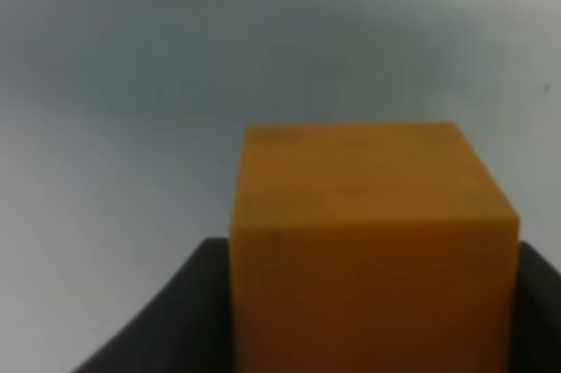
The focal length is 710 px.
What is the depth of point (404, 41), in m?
0.182
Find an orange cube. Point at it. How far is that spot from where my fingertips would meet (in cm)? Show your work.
Where the fingertips would meet: pixel (368, 268), depth ≈ 12.4 cm
Orange cube: pixel (374, 238), depth ≈ 10.0 cm
Forward = object depth - fingertip depth = 10.0 - 12.4 = -2.4 cm
Right of the fingertips ≈ 0.0 cm
Down from the fingertips ≈ -1.0 cm
Straight-line distance = sqrt(forward^2 + right^2 + down^2) = sqrt((-2.4)^2 + 0.0^2 + (-1.0)^2) = 2.6 cm
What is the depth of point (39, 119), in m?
0.188
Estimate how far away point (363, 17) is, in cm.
18.0
